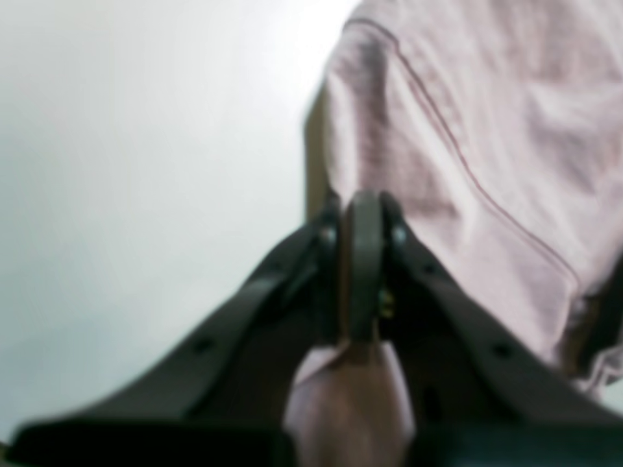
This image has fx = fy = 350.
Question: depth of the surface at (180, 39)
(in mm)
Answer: around 101 millimetres

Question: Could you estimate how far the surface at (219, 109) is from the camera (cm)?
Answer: around 10 centimetres

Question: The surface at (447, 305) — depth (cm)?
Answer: around 7 centimetres

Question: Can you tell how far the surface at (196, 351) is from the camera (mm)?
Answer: around 64 millimetres

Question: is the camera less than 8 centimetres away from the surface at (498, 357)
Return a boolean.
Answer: true

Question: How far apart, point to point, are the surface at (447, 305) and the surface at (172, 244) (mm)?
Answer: around 76 millimetres

